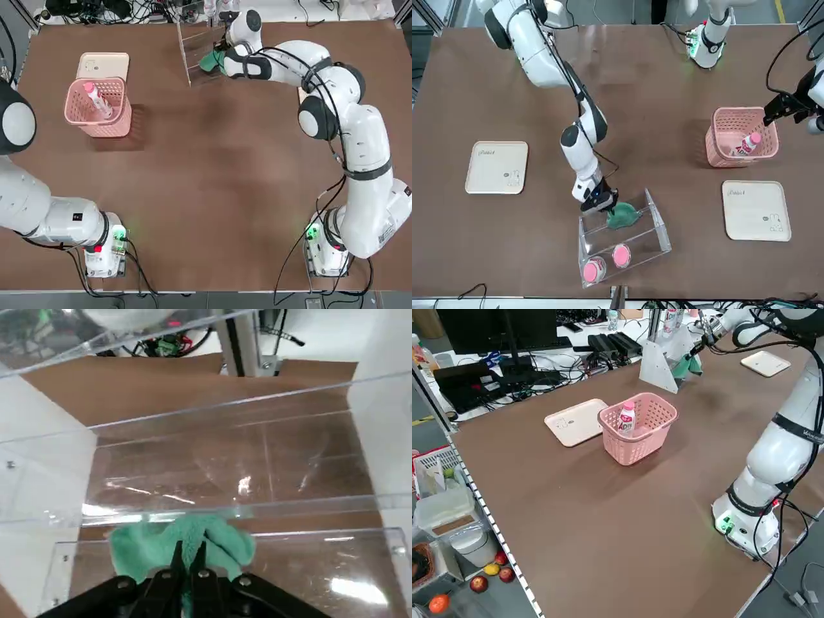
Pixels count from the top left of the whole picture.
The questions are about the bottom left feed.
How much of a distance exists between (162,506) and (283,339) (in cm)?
29.2

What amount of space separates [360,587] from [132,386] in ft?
1.266

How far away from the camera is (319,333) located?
0.347 metres

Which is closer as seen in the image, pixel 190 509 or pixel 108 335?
pixel 108 335

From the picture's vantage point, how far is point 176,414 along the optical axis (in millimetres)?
349

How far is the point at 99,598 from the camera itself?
94mm

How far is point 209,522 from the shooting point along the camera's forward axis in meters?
0.142

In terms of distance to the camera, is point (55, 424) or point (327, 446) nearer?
point (327, 446)

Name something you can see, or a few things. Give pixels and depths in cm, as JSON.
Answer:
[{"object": "shelf", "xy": [225, 450], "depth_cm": 30.8}, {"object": "cloth", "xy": [150, 543], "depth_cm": 15.1}]

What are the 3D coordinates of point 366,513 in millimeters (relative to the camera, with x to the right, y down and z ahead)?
(155, 47, 240)

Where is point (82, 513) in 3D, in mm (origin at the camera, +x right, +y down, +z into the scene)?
(-166, 66, 329)

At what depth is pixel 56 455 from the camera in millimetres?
297

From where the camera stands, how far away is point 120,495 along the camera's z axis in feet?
1.062

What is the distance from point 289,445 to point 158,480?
165 mm

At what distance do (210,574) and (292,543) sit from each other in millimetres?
166

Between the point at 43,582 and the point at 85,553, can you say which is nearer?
the point at 43,582

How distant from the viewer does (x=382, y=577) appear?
0.216 meters

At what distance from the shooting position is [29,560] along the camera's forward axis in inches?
10.22
